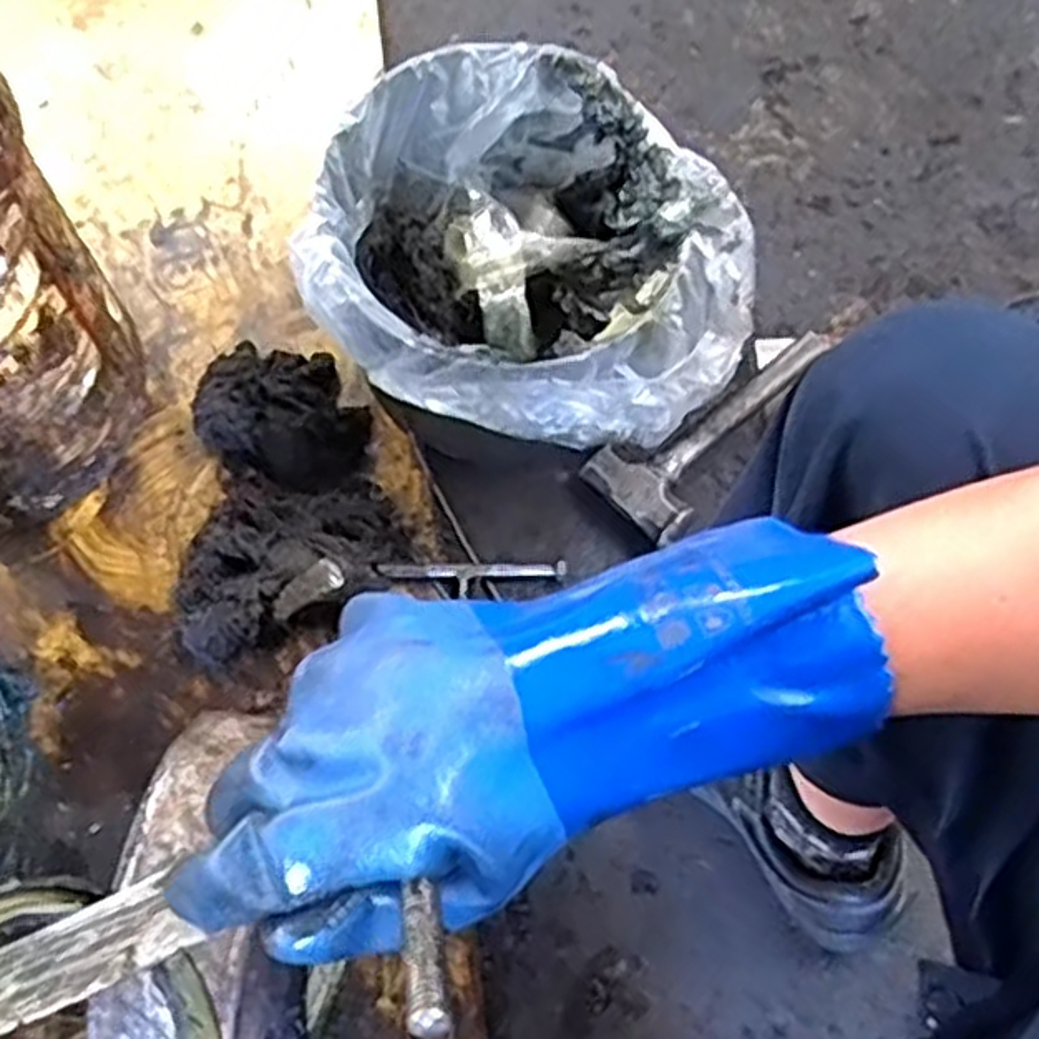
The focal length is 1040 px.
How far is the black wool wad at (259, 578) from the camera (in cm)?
85.8
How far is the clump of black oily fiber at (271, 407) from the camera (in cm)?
91.1
